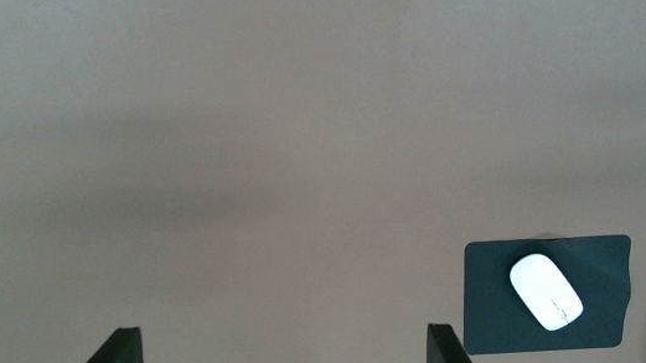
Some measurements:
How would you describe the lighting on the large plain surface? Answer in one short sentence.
The lighting is soft and a bit dim, with faint blurry shadows on the surface.
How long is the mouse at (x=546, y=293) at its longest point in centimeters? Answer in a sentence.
Measured along its longest side, the mouse at (x=546, y=293) is about 9.4 centimeters.
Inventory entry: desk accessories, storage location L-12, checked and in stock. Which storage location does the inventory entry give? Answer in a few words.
Location L-12
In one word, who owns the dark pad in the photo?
Unknown
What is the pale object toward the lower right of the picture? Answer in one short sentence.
It is a white computer mouse.
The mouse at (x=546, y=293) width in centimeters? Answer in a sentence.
A gripper closing on the mouse at (x=546, y=293) needs an opening of about 5.9 centimeters.
